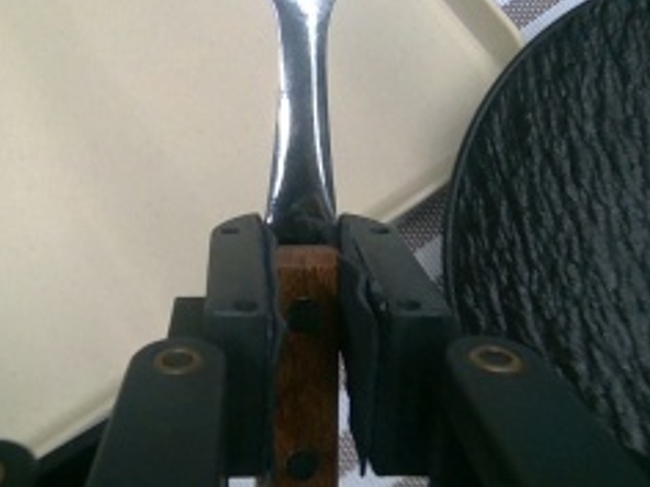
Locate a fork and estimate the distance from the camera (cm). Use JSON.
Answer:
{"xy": [301, 64], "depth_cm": 9.5}

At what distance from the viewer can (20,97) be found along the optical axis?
217 mm

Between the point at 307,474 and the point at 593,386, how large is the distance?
5.42 inches

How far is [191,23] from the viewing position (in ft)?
0.748

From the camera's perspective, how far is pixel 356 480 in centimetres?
20.2

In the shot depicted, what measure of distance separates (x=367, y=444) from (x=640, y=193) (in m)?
0.172

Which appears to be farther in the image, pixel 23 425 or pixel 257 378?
pixel 23 425

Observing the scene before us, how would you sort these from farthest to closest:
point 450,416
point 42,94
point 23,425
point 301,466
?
point 42,94 > point 23,425 > point 301,466 > point 450,416

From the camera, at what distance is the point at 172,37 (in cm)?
22.6

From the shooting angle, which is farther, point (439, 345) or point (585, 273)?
point (585, 273)

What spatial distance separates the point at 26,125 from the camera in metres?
0.216

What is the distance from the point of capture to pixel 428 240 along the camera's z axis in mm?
220

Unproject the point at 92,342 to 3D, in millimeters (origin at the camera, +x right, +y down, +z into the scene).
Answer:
(-82, 35, 204)

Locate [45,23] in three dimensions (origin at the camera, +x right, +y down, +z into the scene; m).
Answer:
(-0.111, -0.088, 0.223)

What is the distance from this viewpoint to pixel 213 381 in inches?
2.60

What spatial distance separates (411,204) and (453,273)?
29 mm

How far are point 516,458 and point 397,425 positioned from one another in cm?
2.4

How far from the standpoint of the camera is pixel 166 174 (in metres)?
0.216
